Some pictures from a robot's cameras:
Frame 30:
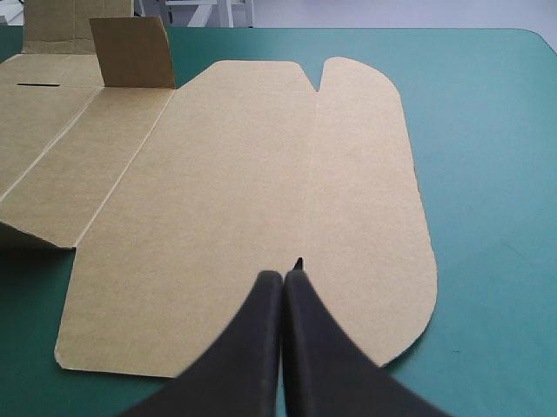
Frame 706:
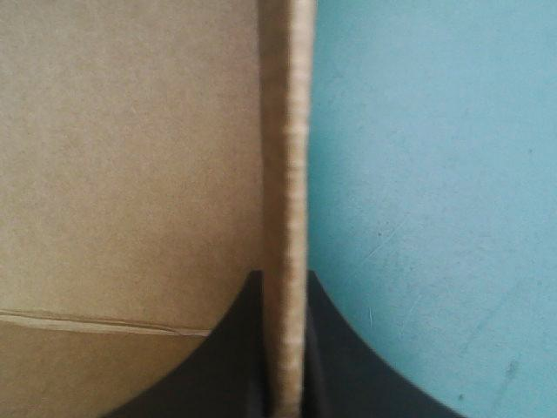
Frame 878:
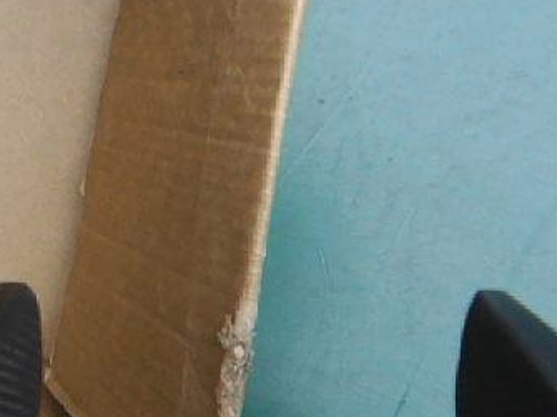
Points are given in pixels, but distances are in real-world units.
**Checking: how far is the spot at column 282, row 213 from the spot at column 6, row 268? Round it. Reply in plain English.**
That's roughly 4 inches.

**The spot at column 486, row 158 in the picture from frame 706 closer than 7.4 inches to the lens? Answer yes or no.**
no

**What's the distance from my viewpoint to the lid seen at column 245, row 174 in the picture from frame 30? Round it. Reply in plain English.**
16 inches.

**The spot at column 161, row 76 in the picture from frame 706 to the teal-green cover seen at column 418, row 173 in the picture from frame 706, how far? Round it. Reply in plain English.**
That's roughly 8 inches.

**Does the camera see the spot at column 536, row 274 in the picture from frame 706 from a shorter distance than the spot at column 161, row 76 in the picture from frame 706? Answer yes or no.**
no

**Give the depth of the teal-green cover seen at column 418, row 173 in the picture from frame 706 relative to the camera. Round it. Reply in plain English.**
About 12 inches from the camera.

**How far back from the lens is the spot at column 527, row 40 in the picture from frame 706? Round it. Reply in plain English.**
The camera is 12 inches from the spot at column 527, row 40 in the picture from frame 706.

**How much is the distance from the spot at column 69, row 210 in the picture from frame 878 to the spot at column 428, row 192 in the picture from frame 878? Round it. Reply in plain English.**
Around 5 inches.

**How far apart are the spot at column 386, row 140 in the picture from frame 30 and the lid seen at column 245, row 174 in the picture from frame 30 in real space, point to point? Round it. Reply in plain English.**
Best guess: 6 inches.

